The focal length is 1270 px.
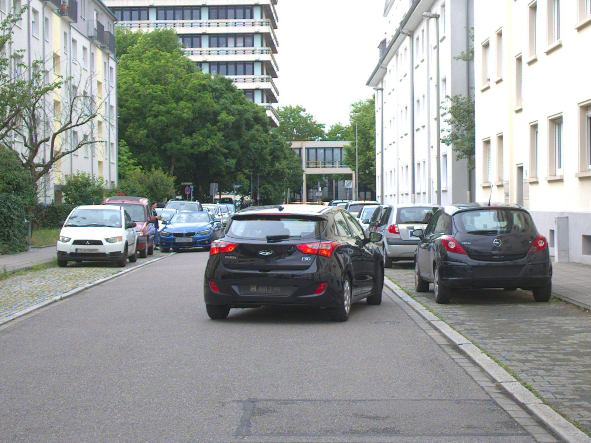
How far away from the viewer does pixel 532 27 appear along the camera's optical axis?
114ft

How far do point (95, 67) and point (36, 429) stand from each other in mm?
72877

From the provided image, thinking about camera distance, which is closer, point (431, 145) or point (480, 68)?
point (480, 68)

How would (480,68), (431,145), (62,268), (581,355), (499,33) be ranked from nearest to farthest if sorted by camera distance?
(581,355) < (62,268) < (499,33) < (480,68) < (431,145)

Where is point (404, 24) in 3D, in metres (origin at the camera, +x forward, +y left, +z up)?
(75.07, -6.49, 11.65)

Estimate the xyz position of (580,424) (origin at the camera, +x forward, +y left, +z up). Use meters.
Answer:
(8.58, -1.93, -1.37)

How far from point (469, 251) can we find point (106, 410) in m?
9.73

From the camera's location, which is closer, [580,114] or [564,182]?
[580,114]

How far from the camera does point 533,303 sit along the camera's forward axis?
720 inches

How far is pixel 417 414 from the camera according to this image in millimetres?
8922

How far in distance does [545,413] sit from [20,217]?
2861 cm

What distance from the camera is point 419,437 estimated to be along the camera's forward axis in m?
8.10

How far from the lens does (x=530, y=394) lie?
992 centimetres

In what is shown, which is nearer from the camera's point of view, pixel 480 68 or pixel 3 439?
pixel 3 439

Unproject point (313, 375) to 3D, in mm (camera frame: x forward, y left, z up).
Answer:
(10972, -154, -1332)

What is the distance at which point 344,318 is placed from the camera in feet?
50.6

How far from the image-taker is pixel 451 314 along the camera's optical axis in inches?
652

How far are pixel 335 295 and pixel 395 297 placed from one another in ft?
15.6

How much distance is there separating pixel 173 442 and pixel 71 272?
19.9 meters

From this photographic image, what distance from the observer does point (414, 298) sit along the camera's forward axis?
64.2ft

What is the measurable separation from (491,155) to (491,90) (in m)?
2.15

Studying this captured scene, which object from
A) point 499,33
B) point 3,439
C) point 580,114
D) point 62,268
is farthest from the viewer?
point 499,33

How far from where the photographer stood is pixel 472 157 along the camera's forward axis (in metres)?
49.2
